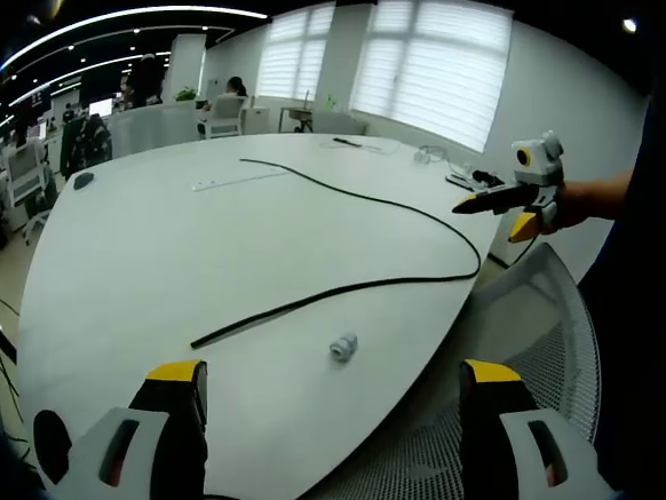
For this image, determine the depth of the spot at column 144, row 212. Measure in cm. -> 39.3 centimeters
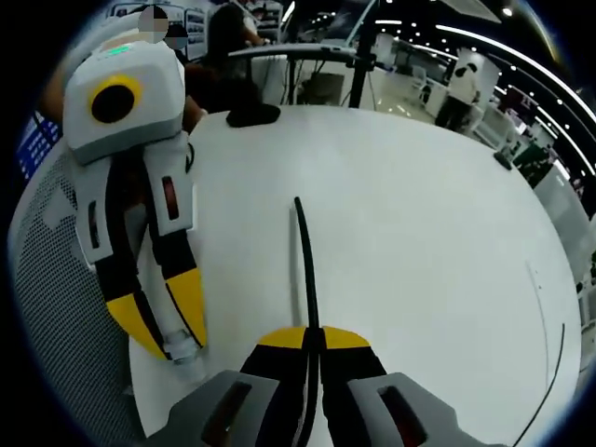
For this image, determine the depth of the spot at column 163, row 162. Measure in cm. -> 8.8 centimeters
